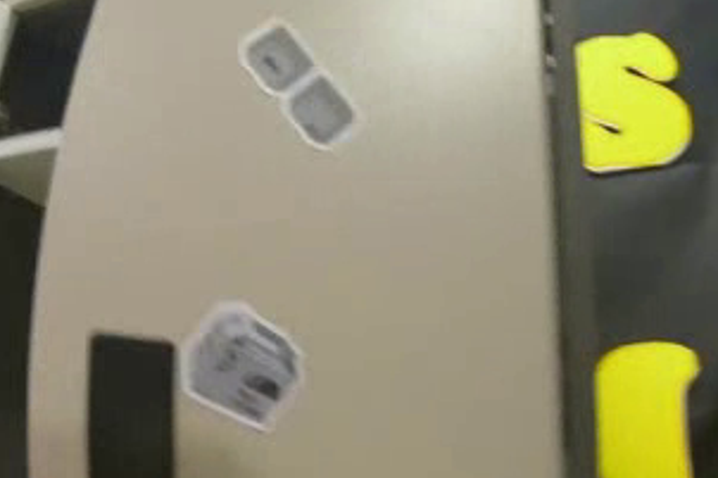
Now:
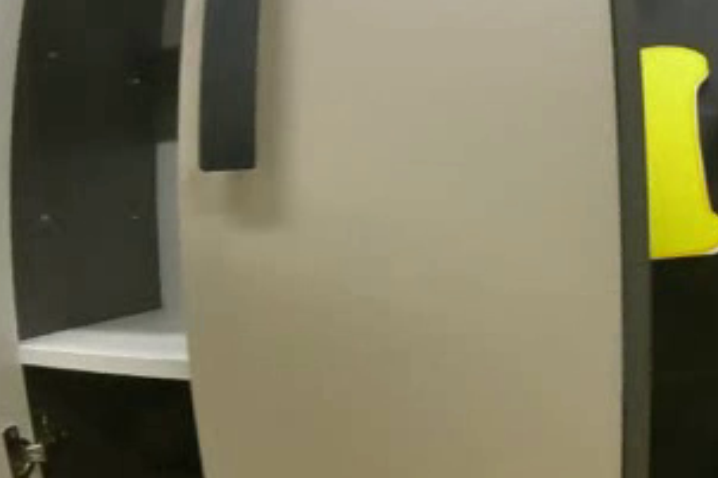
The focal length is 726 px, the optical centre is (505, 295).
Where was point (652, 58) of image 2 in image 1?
[631, 355]
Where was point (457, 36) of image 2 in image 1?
out of view
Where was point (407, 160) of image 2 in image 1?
out of view
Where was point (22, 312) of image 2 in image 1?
out of view
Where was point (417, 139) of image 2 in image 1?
out of view
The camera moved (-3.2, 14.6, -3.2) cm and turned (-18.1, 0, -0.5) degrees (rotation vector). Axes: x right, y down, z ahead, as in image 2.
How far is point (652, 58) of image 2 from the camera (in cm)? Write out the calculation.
In image 1: (631, 355)
Lens distortion: too large to triangulate
Depth by eye: about 78.6 cm
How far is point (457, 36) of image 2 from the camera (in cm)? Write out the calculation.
In image 1: out of view, so can't triangulate
Depth by eye: about 33.9 cm
